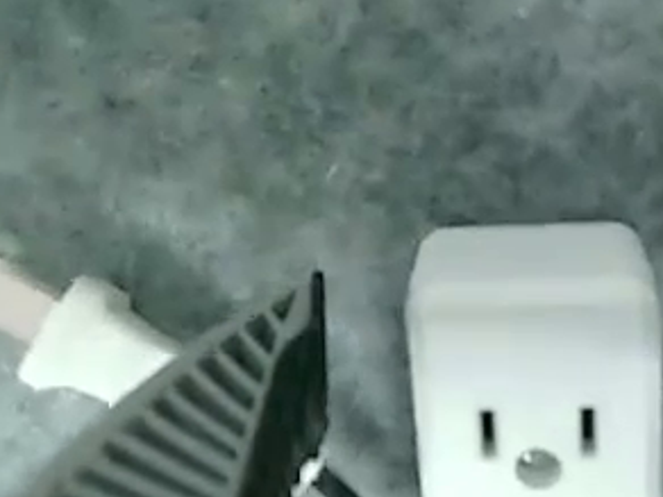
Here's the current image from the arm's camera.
1. Please verify whether the lens is less than 20 cm from the outlet socket at (532, 420). (yes/no)
yes
2. How far from the camera would you say the surface at (180, 416) is?
10.2 cm
3. The surface at (477, 409) is how far from the camera?
11.7 cm
4. So how far away from us is the surface at (593, 248) in this picture?
11.8 cm
5. What's the 3D distance the surface at (655, 182) to the outlet socket at (532, 420)?
3.3 cm
6. Along the viewing direction, how far away is the surface at (655, 182)?
12.5 cm
